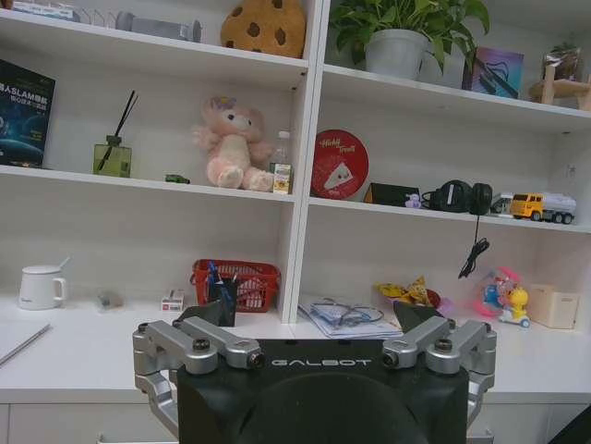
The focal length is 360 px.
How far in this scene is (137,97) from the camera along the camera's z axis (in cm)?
98.9

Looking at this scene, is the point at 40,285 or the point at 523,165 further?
the point at 523,165

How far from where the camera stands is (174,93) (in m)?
1.00

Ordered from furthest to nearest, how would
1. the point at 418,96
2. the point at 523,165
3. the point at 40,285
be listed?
the point at 523,165 > the point at 418,96 > the point at 40,285

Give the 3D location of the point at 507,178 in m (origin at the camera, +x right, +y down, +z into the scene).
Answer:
(0.750, -0.164, 1.226)

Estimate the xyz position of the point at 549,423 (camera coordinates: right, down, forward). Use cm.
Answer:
(50.6, 38.2, 69.2)

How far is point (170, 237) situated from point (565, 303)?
122.6 cm

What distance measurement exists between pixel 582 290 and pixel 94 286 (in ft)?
4.82

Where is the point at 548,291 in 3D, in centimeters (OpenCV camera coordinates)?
(81.3, 20.7, 111.7)

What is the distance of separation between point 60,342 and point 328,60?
0.94m

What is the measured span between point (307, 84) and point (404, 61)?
0.26 meters

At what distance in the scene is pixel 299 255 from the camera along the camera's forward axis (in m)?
0.90

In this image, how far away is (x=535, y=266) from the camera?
1276 millimetres

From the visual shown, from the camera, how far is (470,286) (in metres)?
1.25

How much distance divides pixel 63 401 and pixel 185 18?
93.1 centimetres

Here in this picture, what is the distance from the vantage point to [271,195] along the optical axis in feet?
2.85

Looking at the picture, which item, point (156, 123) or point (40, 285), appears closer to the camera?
point (40, 285)

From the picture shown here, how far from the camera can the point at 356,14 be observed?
2.900 ft

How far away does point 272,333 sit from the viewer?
2.786ft

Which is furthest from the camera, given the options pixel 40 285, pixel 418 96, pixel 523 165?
pixel 523 165

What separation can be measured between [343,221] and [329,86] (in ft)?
1.34

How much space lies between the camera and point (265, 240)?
1097 millimetres

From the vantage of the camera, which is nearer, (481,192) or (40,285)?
(40,285)
